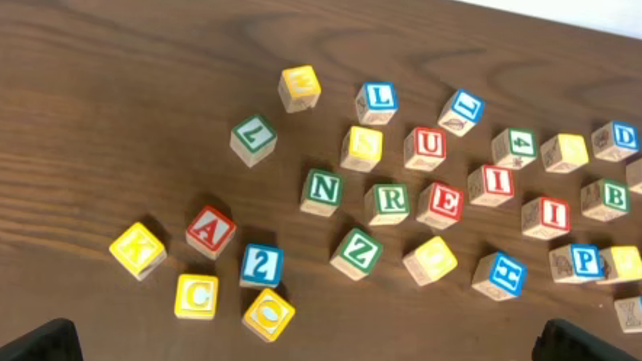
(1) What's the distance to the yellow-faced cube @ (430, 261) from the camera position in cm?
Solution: 40.5
